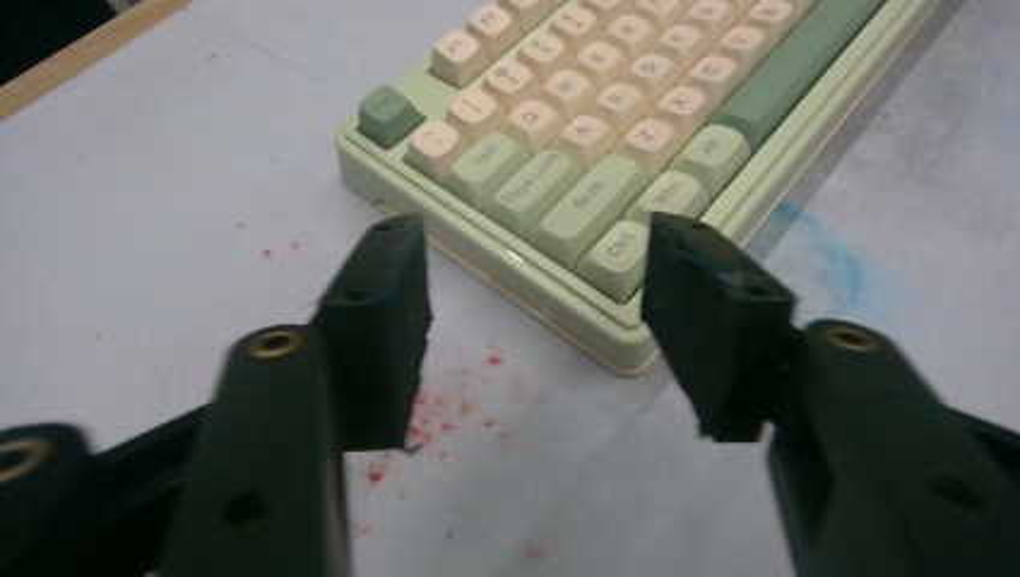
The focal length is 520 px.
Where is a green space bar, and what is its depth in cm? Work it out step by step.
Position in the image: (763, 102)
Opposite edges: (780, 46), (816, 78)
Span in pixels = √((816 − 780)² + (78 − 46)²) = 48 px
Physical span ≈ 1.7 cm
Distance = focal length × physical span ÷ span in pixels = 520 × 1.7 ÷ 48 = 18.4 cm
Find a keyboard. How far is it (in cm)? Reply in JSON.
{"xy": [590, 114], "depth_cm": 18.2}
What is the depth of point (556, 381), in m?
0.162
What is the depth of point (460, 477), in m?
0.152
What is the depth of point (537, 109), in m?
0.182
